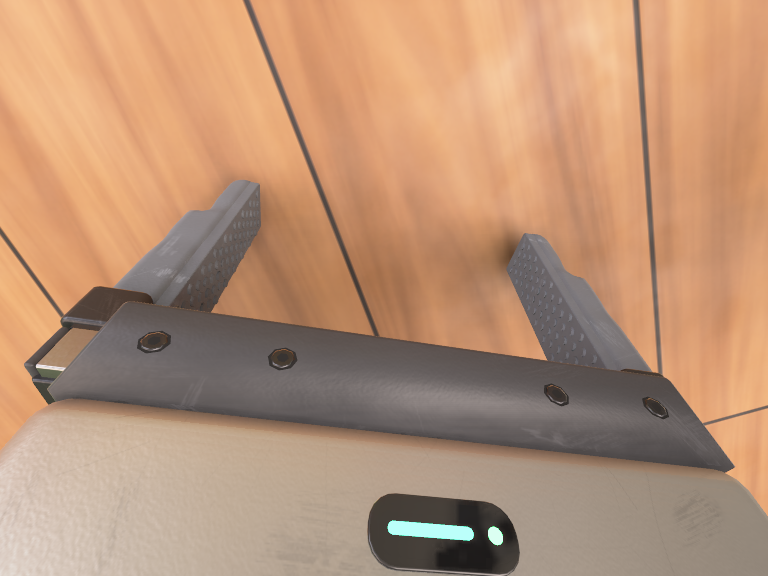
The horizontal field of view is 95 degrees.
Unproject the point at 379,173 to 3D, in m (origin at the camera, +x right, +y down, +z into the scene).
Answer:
(-0.002, -0.050, 0.152)

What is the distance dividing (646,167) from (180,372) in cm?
19.1

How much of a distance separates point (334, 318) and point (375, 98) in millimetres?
100

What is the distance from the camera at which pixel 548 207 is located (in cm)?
16.0

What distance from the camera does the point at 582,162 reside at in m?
0.153

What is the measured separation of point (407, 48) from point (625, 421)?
143 mm

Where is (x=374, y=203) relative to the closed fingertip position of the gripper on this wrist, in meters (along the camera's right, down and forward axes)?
(-0.008, -0.012, 0.006)

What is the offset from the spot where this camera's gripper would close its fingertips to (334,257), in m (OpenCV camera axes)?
(-0.027, 0.011, 0.014)

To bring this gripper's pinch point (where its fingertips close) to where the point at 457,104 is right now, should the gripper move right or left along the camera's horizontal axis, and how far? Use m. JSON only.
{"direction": "right", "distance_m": 0.026}

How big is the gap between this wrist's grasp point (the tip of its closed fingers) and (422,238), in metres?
0.019

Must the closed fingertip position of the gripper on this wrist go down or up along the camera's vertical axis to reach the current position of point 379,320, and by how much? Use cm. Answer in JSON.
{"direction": "down", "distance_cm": 4.2}

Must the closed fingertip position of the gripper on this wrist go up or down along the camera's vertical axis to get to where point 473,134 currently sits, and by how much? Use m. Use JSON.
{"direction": "up", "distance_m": 0.040}

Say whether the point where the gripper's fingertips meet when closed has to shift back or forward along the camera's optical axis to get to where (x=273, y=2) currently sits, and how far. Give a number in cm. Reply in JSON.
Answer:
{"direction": "back", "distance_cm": 2.1}

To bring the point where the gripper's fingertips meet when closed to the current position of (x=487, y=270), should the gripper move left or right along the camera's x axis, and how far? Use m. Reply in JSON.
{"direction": "right", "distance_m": 0.046}

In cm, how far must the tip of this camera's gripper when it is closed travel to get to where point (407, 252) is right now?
1.8

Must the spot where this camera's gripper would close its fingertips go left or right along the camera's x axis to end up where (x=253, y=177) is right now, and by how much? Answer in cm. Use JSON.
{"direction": "left", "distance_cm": 6.0}

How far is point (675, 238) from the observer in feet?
0.548

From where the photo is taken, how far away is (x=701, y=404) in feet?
0.663

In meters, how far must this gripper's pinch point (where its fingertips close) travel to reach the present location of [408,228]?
0.013

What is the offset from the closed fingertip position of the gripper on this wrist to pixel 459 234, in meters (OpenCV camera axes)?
(0.031, 0.000, 0.012)
